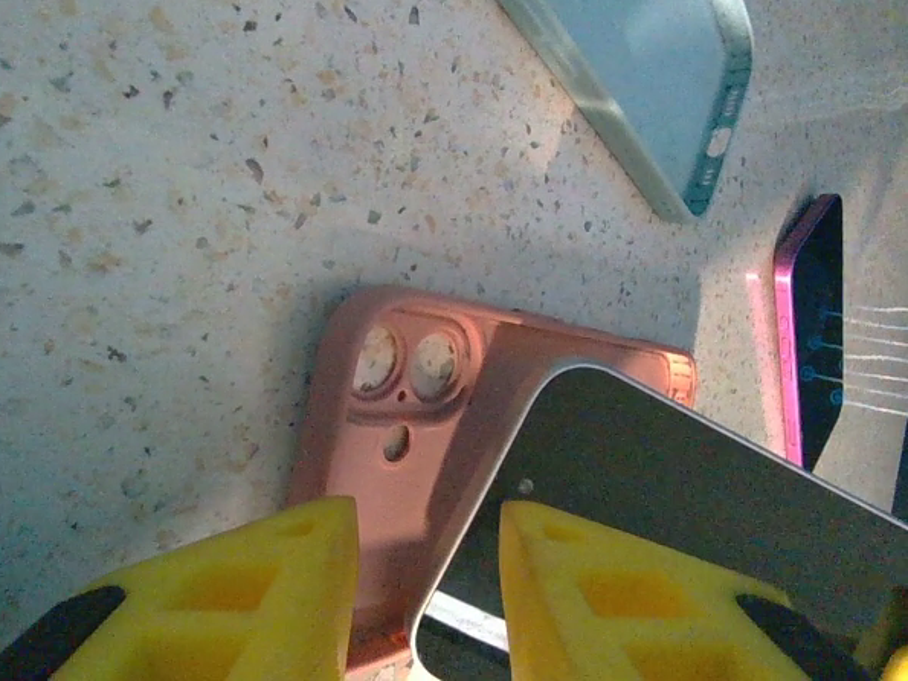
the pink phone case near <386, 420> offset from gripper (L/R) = left 0.8 cm
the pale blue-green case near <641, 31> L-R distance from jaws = right 6.0 cm
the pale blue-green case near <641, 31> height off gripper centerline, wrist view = up 6.8 cm
